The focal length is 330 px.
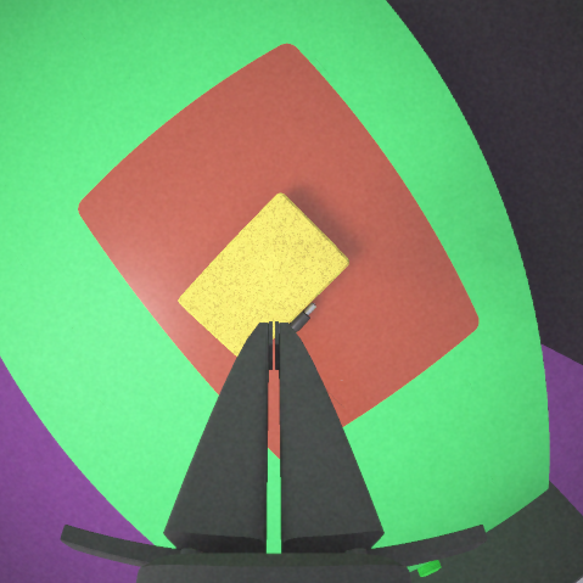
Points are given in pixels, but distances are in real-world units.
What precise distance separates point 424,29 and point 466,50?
0.393 ft

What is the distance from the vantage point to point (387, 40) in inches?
9.17

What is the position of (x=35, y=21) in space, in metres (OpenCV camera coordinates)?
(-0.278, -0.309, 0.197)

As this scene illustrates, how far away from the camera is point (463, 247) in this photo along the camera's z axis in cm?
27.2

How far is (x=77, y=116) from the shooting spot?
22.9cm

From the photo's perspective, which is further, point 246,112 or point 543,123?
point 543,123

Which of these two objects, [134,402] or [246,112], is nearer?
[246,112]

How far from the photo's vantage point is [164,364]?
0.906 ft

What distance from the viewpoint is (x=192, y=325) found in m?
0.271

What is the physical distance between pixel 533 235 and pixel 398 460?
0.555 metres

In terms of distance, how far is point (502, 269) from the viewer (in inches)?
10.95

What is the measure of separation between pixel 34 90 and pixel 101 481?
443mm

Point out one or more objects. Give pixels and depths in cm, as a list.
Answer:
- sponge (264,274): 24.1 cm
- plug (302,318): 26.4 cm

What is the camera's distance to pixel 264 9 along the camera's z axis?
0.222m

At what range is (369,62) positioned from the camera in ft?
0.778

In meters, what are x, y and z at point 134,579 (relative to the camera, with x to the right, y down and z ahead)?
(-0.924, 1.752, 1.282)

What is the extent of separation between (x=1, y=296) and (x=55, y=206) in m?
0.123
